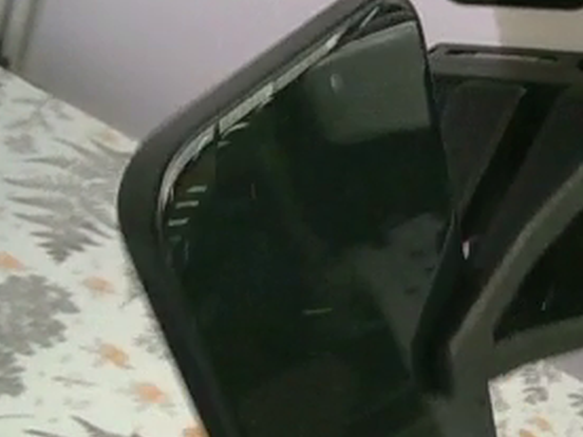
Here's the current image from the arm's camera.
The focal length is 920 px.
- pixel x=172, y=296 camera distance: 128 mm
- dist pixel x=341, y=205 to pixel x=313, y=49: 26 mm
- pixel x=313, y=49 z distance from camera: 142 mm
